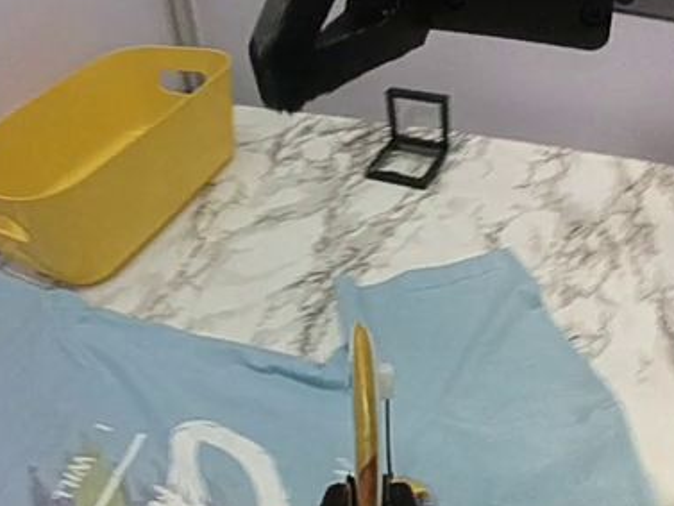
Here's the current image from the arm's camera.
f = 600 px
**Question:** What's the distance to point (583, 499) from the camera position (cm)? A rough figure will do.
**Answer:** Roughly 34 cm from the viewpoint.

**Question:** Depth order question: does point (115, 68) come after point (387, 299) going away from the camera?
**Answer:** Yes

**Question:** What is the depth value of point (152, 213) (cm)? A rough figure will do.
**Answer:** It's 58 cm away.

**Question:** How far from the camera would you say point (86, 160) is (cm)? A rough figure will do.
**Answer:** About 71 cm from the camera.

**Question:** If you measured straight from point (86, 160) to point (152, 213) with a ruler, what would you get (cm)? A rough figure will do.
**Answer:** ~20 cm

**Question:** Let me check the distance from point (387, 299) to point (583, 202). (Unit: cm) A rough figure will do.
**Answer:** I'd say 24 cm.

**Question:** Which is farther from the spot the photo was taken from, point (213, 63) or point (583, 202)?
**Answer:** Point (213, 63), by depth.

